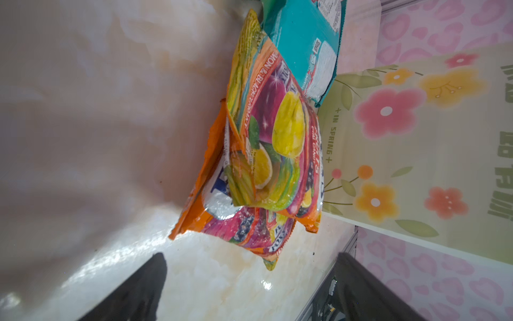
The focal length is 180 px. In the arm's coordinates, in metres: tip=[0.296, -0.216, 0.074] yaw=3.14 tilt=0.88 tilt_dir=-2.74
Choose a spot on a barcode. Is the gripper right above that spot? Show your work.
Barcode: pixel (318, 41)
Where the gripper would land: (199, 232)
Error right in the image ≈ 0.146 m
Error up in the image ≈ 0.154 m
Image right, in the arm's axes = (cos(yaw), sin(yaw)) = (cos(3.14), sin(3.14)) = (-1.000, 0.002)
Image up, in the arm's axes = (-sin(yaw), cos(yaw)) = (-0.002, -1.000)
Move = error right * image right + error up * image up = 0.146 * (-1.000, 0.002) + 0.154 * (-0.002, -1.000) = (-0.146, -0.154) m
Target = tip + move = (0.296, -0.216) + (-0.146, -0.154) = (0.150, -0.370) m
Length of the move = sqrt((-0.146)^2 + (-0.154)^2) = 0.212 m
Lined up (within 0.02 m)? 0.212 >= 0.02, so no
